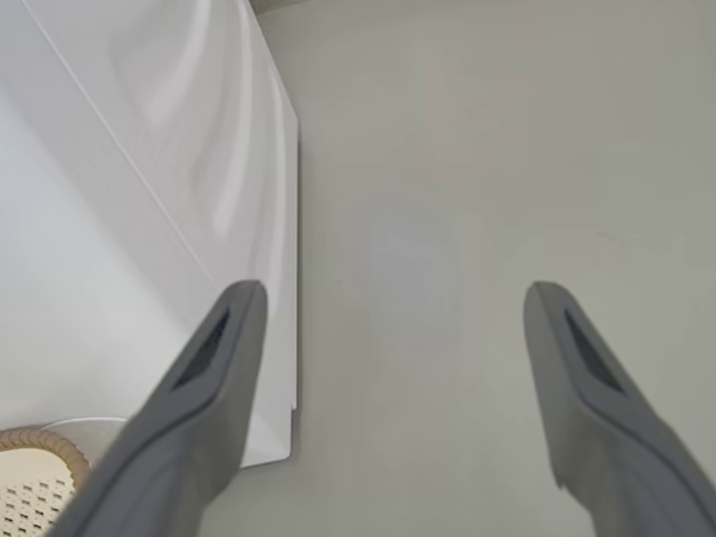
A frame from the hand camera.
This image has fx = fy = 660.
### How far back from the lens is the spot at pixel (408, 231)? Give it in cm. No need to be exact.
approximately 61 cm

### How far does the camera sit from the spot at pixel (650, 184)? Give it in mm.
approximately 557 mm

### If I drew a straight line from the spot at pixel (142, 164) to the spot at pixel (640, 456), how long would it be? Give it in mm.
approximately 305 mm

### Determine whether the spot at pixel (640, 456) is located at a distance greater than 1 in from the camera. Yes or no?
yes

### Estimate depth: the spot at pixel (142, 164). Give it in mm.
approximately 333 mm

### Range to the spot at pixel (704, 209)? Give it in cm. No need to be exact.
approximately 53 cm

